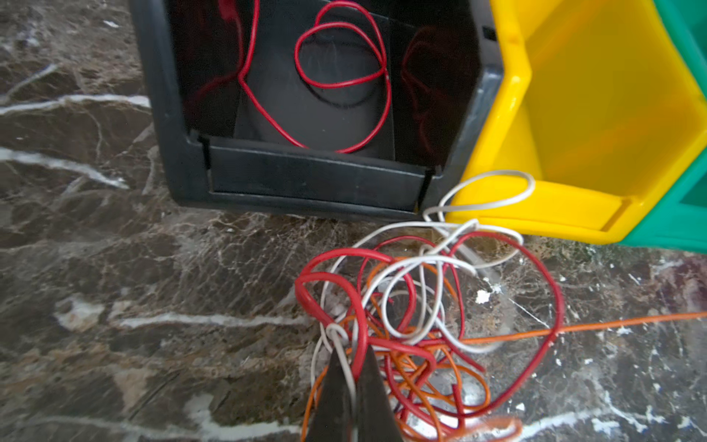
What distance is the black bin located at (306, 179) from the camera at? 10 cm
Which is closest to the camera between the point at (190, 326) and the point at (626, 223)? The point at (190, 326)
How far is the point at (536, 270) from where the picture was taken? 17 cm
How far is the point at (591, 360) from me, looking through this camera? 16 cm
